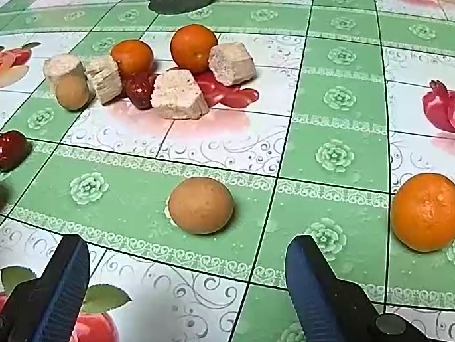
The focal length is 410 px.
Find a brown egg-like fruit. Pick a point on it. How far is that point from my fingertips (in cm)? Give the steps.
Where the fingertips would meet: pixel (183, 253), depth ≈ 12.9 cm
Brown egg-like fruit: pixel (200, 203), depth ≈ 17.4 cm
Ahead = object depth − fingertip depth = 17.4 − 12.9 = 4.5 cm
Right of the fingertips ≈ 0.8 cm
Down from the fingertips ≈ -1.0 cm
Total distance = √(ahead² + right² + down²) = √(4.5² + 0.8² + (-1.0)²) = 4.7 cm
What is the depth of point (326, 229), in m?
0.175
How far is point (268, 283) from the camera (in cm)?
16.0
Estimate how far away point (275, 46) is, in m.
0.293
